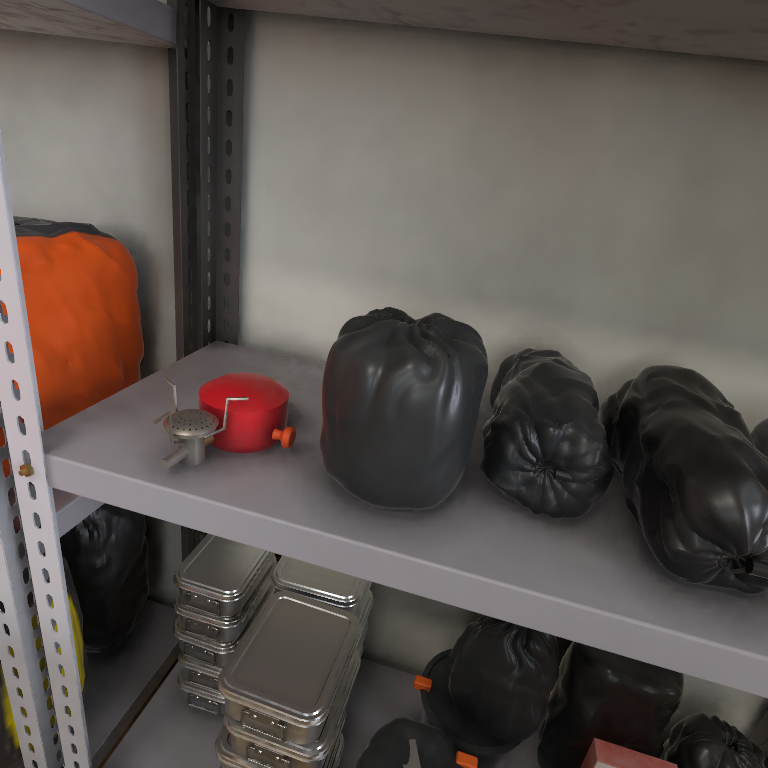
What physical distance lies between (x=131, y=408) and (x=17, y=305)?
0.184 meters

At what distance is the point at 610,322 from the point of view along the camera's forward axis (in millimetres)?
676

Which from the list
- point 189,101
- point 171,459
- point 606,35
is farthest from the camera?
point 189,101

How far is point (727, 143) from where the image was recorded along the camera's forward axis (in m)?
0.578

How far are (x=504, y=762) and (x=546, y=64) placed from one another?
991mm

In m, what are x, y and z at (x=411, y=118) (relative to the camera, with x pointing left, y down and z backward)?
(-0.034, -0.331, -0.647)

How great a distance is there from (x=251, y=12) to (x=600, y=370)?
64.2cm

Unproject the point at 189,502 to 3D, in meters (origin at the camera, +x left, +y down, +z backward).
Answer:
(0.173, 0.105, -0.462)

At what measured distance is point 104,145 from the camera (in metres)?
0.759

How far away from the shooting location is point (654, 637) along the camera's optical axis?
0.394 meters

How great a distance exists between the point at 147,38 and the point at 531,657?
94.1cm

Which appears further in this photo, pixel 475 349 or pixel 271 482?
pixel 271 482

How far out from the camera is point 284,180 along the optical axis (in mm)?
713

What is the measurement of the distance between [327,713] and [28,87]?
3.082ft

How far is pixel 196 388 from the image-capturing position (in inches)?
25.65

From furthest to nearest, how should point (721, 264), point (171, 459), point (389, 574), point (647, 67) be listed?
1. point (721, 264)
2. point (647, 67)
3. point (171, 459)
4. point (389, 574)

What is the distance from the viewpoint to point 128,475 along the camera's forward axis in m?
0.473

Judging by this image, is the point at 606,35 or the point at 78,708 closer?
the point at 606,35

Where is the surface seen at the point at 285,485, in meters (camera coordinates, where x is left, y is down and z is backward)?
(0.093, 0.096, -0.491)

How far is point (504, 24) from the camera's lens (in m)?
0.538

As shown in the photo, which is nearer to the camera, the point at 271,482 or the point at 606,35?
the point at 271,482

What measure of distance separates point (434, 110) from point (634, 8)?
0.250 metres

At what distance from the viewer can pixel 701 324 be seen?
650 mm
